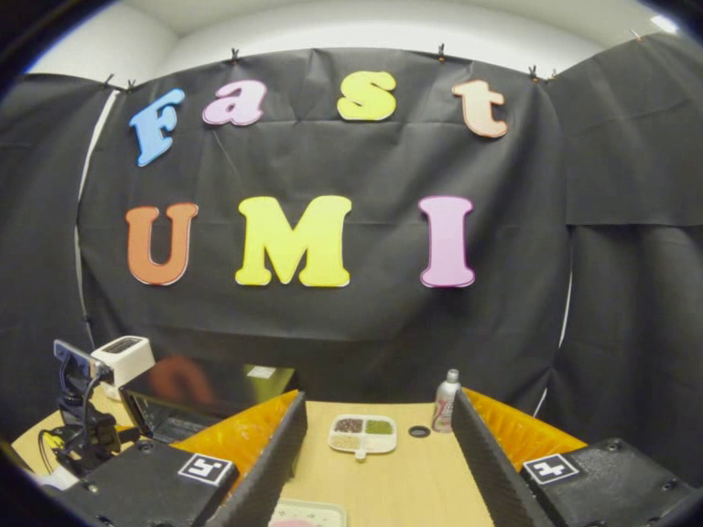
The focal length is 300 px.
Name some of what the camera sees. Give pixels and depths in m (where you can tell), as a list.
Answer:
- small dark cap [418, 430]: 0.560 m
- wooden table [419, 496]: 0.339 m
- bottle [445, 402]: 0.539 m
- oven [200, 400]: 0.422 m
- pale plate [328, 516]

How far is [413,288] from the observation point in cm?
74.8

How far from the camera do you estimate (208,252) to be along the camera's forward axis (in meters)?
0.799

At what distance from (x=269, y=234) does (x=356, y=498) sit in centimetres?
74.6

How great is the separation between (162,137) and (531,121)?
1.275m

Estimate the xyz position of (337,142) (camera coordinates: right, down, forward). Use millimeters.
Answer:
(-49, -409, 797)

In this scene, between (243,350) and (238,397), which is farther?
(243,350)

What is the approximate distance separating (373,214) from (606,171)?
0.707 m

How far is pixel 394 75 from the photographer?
797 mm

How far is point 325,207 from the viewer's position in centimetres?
79.3

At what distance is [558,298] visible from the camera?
27.44 inches

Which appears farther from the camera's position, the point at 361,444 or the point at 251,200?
the point at 251,200

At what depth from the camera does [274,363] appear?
77.3 centimetres

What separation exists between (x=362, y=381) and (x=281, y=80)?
116.2 cm

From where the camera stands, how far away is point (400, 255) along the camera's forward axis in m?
0.757

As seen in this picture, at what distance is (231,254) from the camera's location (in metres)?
0.799

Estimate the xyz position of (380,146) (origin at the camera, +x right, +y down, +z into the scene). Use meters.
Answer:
(0.077, -0.390, 0.789)

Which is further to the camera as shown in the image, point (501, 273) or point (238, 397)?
point (501, 273)
